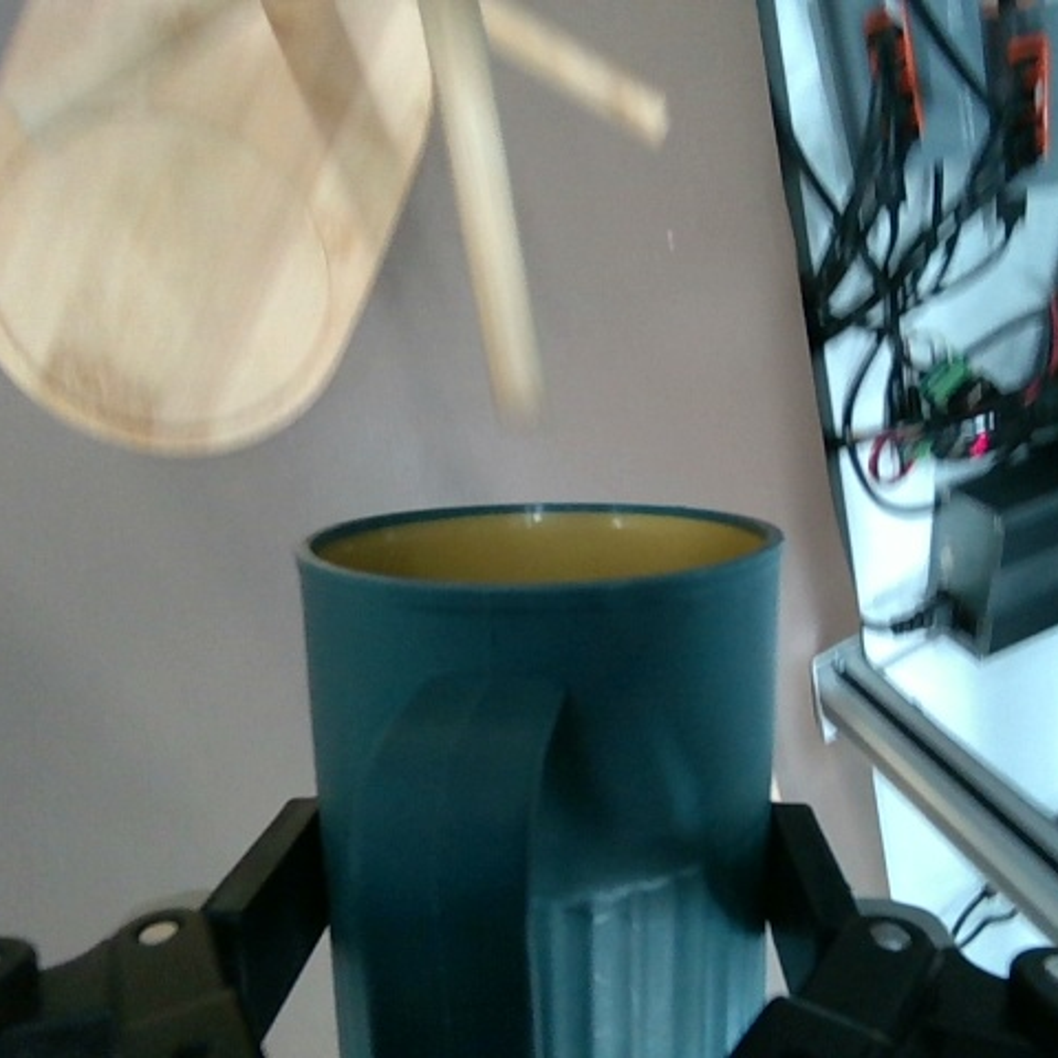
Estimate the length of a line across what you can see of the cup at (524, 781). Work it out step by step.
True size ≈ 6.6 cm
Opposite edges: (318, 781), (768, 781)
Size in pixels = 768 − 318 = 450 px
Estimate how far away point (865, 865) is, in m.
0.744
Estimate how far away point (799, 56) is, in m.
0.407
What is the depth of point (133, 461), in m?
0.359
